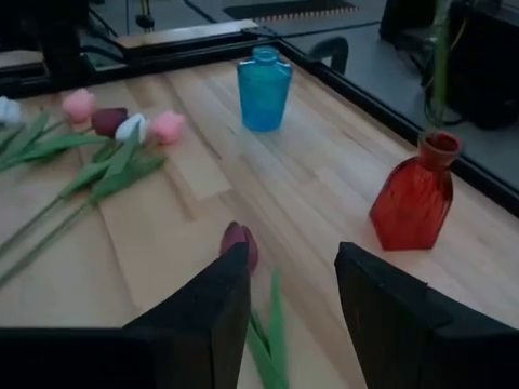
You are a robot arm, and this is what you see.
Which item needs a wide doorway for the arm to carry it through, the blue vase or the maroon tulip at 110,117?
the blue vase

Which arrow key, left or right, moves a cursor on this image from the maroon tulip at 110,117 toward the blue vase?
right

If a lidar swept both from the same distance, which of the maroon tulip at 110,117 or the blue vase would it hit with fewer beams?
the maroon tulip

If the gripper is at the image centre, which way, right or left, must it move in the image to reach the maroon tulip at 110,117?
left

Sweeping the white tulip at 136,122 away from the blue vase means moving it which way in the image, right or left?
left

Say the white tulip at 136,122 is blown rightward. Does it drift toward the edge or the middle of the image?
the middle

